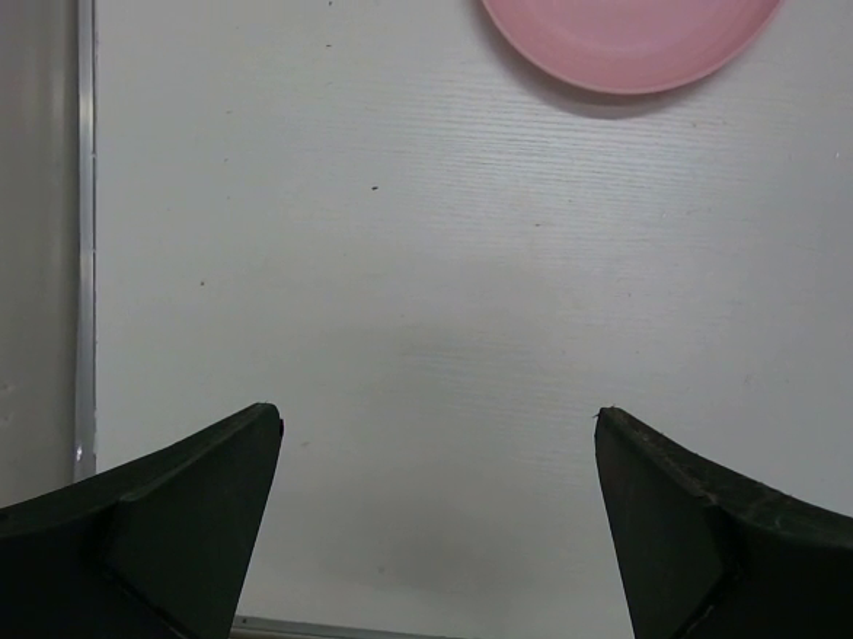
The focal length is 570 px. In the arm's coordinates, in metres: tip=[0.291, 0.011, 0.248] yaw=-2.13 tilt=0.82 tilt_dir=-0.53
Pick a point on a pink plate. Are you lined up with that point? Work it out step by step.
Pink plate: pixel (619, 47)
Spot straight below the gripper: (460, 357)
Gap right in the picture ≈ 0.099 m
Gap up in the picture ≈ 0.195 m
Picture right, in the arm's axes = (cos(yaw), sin(yaw)) = (cos(-2.13), sin(-2.13)) = (-0.531, -0.848)
Picture up, in the arm's axes = (-sin(yaw), cos(yaw)) = (0.848, -0.531)
Move = gap right * picture right + gap up * picture up = 0.099 * (-0.531, -0.848) + 0.195 * (0.848, -0.531) = (0.113, -0.187) m
New position = tip + move = (0.291, 0.011) + (0.113, -0.187) = (0.404, -0.176) m
Length of the move = sqrt(0.113^2 + (-0.187)^2) = 0.218 m
Lined up (within 0.02 m)? 0.218 >= 0.02, so no
